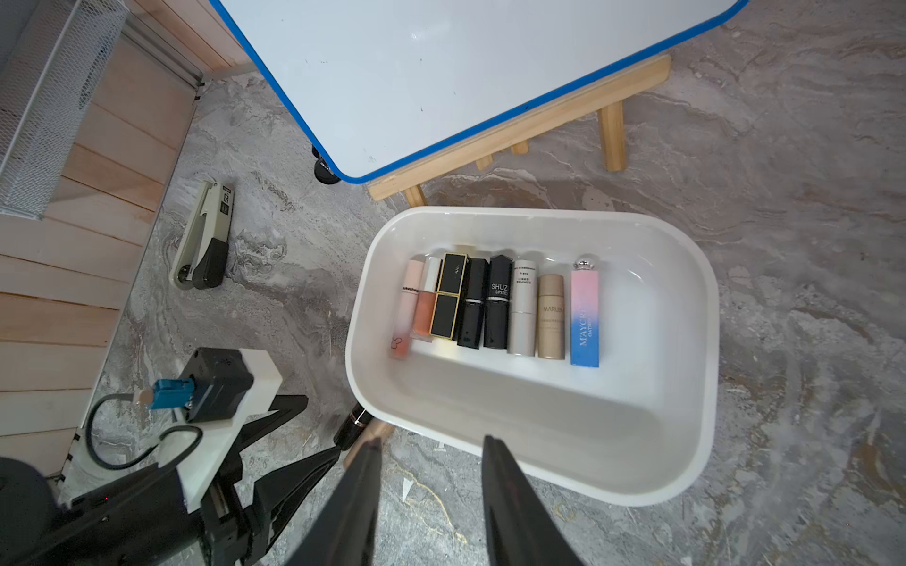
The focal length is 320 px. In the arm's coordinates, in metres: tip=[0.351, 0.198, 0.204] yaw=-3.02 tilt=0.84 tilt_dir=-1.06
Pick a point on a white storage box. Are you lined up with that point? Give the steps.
White storage box: at (608, 429)
Going straight down, the gripper lands at: (530, 413)
Error right in the image ≈ 0.056 m
Error up in the image ≈ -0.008 m
Image right, in the arm's axes = (cos(yaw), sin(yaw)) = (cos(-3.02), sin(-3.02)) = (-0.993, -0.121)
Image up, in the arm's axes = (-sin(yaw), cos(yaw)) = (0.121, -0.993)
Move = error right × image right + error up × image up = 0.056 × (-0.993, -0.121) + (-0.008) × (0.121, -0.993) = (-0.057, 0.001) m
New position = tip + move = (0.351, 0.198) + (-0.057, 0.001) = (0.294, 0.199) m
Distance to move = √((-0.057)² + 0.001²) = 0.057 m
Lined up (within 0.02 m)? 0.057 ≥ 0.02, so no
